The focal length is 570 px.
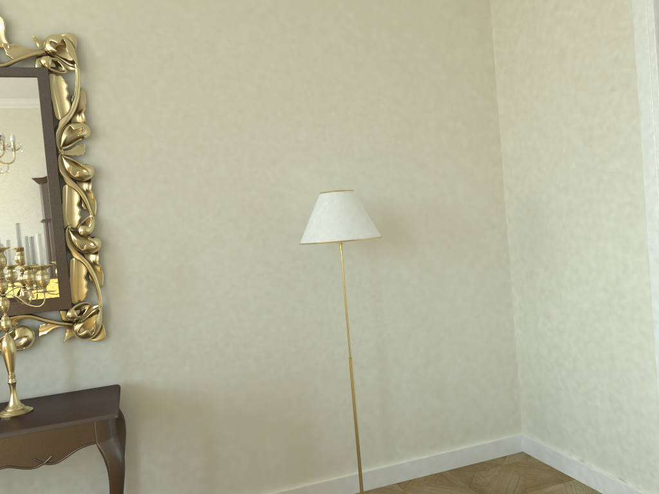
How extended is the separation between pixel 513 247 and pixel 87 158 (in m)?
2.28

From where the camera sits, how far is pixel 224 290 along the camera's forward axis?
2.76 m

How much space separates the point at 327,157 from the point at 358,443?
1406 millimetres

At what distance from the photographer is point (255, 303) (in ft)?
9.22

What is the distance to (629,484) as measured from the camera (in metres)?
2.61

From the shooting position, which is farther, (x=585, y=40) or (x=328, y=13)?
(x=328, y=13)

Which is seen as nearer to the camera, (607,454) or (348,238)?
(348,238)

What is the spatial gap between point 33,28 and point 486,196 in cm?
241

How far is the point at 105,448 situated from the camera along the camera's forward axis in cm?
209

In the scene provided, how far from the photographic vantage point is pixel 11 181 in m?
2.41

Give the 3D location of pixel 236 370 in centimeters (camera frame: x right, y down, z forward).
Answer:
(-45, 60, 278)

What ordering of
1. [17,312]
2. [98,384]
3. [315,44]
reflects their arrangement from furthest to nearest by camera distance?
[315,44] → [98,384] → [17,312]

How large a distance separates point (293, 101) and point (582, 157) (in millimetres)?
1422

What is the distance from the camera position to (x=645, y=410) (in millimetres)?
2493

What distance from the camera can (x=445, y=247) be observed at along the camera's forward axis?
3161 millimetres

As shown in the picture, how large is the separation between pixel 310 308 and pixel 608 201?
149cm

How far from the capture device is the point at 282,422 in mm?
2858

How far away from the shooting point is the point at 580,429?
9.45 ft

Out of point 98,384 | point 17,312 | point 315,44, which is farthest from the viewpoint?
point 315,44

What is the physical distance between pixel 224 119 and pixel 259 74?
0.95ft

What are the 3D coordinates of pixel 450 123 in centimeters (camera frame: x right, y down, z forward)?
(67, -68, 317)

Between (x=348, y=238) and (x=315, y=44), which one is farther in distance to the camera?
(x=315, y=44)

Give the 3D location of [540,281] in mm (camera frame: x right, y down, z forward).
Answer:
(1134, 185, 3061)
